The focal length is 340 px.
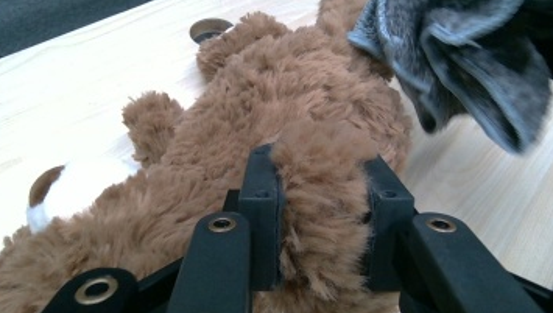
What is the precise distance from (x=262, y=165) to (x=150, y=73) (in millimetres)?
260

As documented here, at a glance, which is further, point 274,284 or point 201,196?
point 201,196

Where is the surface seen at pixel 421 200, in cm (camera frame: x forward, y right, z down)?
(26.8, 11.6, 3.5)

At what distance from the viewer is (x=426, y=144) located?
0.990 feet

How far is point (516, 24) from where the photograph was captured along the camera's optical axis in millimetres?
159

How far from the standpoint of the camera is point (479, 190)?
279 mm

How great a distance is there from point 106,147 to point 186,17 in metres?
0.178

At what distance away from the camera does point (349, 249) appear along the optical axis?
8.1 centimetres

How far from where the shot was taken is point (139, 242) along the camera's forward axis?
0.096 m

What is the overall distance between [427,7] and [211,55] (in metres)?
0.188

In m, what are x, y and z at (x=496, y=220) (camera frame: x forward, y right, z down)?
(0.265, 0.175, 0.051)

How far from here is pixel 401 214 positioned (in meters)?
0.077

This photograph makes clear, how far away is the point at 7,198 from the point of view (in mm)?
235

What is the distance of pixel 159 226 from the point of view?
0.327 ft

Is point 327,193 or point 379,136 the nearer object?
point 327,193

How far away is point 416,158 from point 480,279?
0.255 metres

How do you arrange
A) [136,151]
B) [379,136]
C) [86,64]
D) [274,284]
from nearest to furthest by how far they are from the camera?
[274,284]
[379,136]
[136,151]
[86,64]
